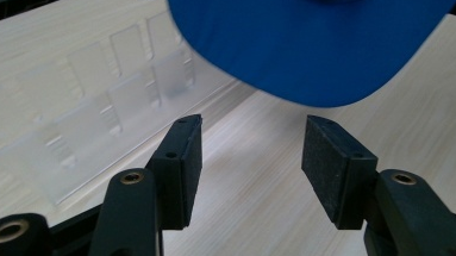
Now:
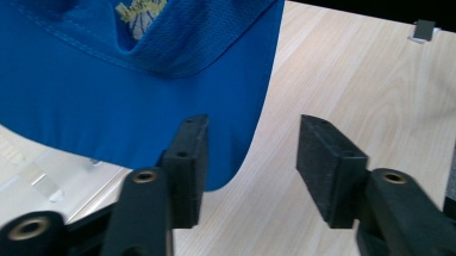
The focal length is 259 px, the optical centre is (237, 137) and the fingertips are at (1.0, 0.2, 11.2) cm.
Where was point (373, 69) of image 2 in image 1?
[438, 55]
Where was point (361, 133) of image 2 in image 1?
[426, 105]
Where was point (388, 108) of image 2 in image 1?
[454, 88]
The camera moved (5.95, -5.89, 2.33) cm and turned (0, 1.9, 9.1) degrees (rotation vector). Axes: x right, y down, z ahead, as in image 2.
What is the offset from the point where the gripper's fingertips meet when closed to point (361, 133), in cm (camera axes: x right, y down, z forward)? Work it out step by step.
Match in image 1: (426, 105)
Lens distortion: small
With the camera's turn undone = (426, 105) rotated by (0, -1.9, -9.1) degrees = (406, 78)
Shift in y = 78 - 133 = -55 px
Pixels from centre = 78 - 137 = -59 px
Depth = (focal length * move down - pixels from centre * move ahead) / shift = (259 * (-5.89) - (-59) * 2.33) / (-55) = (-1525.51 - (-137.47)) / (-55) = -1388.04 / (-55) = 25.2 cm
Right of the camera = (x - centre x) * depth / focal length = (361 - 237) * 25.2 / 259 = 12.1 cm
Down from the camera = (y - centre y) * depth / focal length = (133 - 137) * 25.2 / 259 = -0.4 cm
From the fingertips = (right, down, depth) - fingertips = (12.1, -0.4, 25.2) - (1.0, 0.2, 11.2) = (11.1, -0.6, 14.0) cm
If I closed now, would that point be between the fingertips? no
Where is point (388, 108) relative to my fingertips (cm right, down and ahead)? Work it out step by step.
Match in image 1: (454, 88)
Lens distortion: small
With the camera's turn undone = (454, 88) rotated by (0, -1.9, -9.1) degrees = (430, 57)
Shift in y = 57 - 108 = -51 px
Pixels from centre = 57 - 137 = -80 px
Depth = (focal length * move down - pixels from centre * move ahead) / shift = (259 * (-5.89) - (-80) * 2.33) / (-51) = (-1525.51 - (-186.4)) / (-51) = -1339.11 / (-51) = 26.3 cm
Right of the camera ~ 15.5 cm
Down from the camera ~ -2.9 cm
From the fingertips = (right, down, depth) - fingertips = (15.5, -2.9, 26.3) - (1.0, 0.2, 11.2) = (14.5, -3.1, 15.1) cm
If I closed now, would that point be between the fingertips? no
